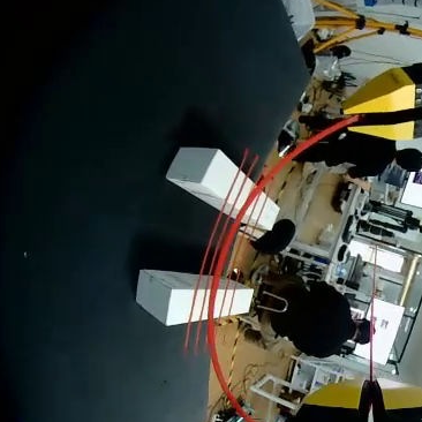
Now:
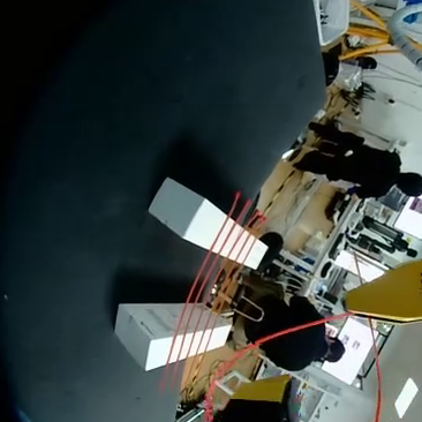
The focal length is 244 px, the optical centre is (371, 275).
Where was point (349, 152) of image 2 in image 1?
[343, 135]
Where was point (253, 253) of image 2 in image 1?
[266, 210]
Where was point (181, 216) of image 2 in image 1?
[198, 168]
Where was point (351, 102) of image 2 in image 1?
[334, 92]
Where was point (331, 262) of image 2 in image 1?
[346, 245]
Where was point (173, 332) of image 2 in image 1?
[194, 285]
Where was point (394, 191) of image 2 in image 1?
[395, 169]
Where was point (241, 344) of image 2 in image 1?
[270, 339]
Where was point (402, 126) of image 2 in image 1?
hidden
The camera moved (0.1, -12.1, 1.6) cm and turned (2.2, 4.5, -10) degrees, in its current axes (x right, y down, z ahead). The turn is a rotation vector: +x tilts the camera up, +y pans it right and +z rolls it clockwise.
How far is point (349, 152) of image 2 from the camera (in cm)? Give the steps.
In image 1: (343, 135)
Lens distortion: too large to triangulate
Depth ≈ 151.5 cm
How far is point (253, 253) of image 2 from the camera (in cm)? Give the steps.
In image 1: (266, 210)
Lens distortion: too large to triangulate
Depth ≈ 46.8 cm
